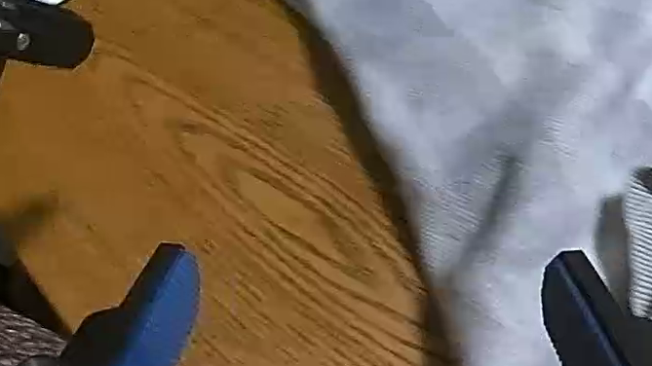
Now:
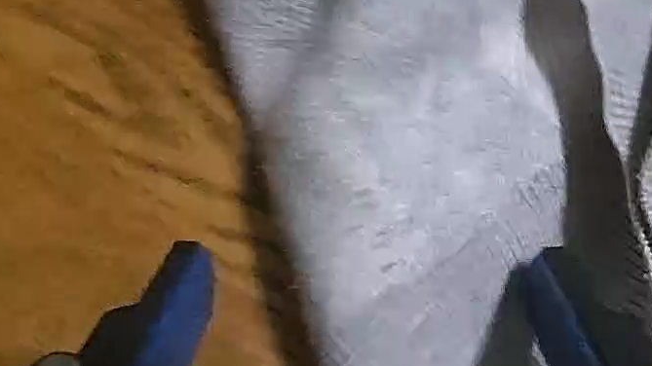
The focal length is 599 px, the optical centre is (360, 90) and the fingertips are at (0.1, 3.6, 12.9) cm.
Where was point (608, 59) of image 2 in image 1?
[638, 264]
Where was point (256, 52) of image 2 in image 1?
[439, 240]
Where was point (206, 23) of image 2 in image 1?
[404, 216]
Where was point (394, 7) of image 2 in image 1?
[528, 229]
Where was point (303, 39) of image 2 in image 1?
[471, 238]
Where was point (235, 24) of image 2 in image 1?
[426, 221]
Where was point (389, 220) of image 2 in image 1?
[516, 341]
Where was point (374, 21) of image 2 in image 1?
[516, 236]
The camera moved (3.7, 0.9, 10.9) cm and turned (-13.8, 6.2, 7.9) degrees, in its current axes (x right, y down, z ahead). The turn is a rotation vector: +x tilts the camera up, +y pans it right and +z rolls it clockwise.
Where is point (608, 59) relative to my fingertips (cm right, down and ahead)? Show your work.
Same point in image 1: (638, 264)
Lens distortion: too large to triangulate
Depth ≈ 15.3 cm
Right of the camera ≈ 6.7 cm
Down from the camera ≈ -0.8 cm
From the fingertips = (right, down, depth) - fingertips = (6.7, -0.8, 15.3) - (0.1, 3.6, 12.9) = (6.6, -4.4, 2.4) cm
Would the fingertips close on that exact spot? no
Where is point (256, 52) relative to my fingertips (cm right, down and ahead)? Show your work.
Same point in image 1: (439, 240)
Lens distortion: small
Corrected for the turn = (439, 240) rotated by (13.8, -6.2, -7.9) degrees = (382, 85)
Shift in x = 382 - 256 = 126 px
Pixels from centre = 382 - 360 = 22 px
Depth = (focal length * move right - pixels from centre * move ahead) / shift = (599 * 3.7 - 22 * 10.9) / 126 = (2216.3 - 239.8) / 126 = 1976.5 / 126 = 15.7 cm
Right of the camera = (x - centre x) * depth / focal length = (256 - 360) * 15.7 / 599 = -2.7 cm
Down from the camera = (y - centre y) * depth / focal length = (52 - 90) * 15.7 / 599 = -1.0 cm
From the fingertips = (right, down, depth) - fingertips = (-2.7, -1.0, 15.7) - (0.1, 3.6, 12.9) = (-2.8, -4.6, 2.8) cm
Would the fingertips close on that exact spot? no
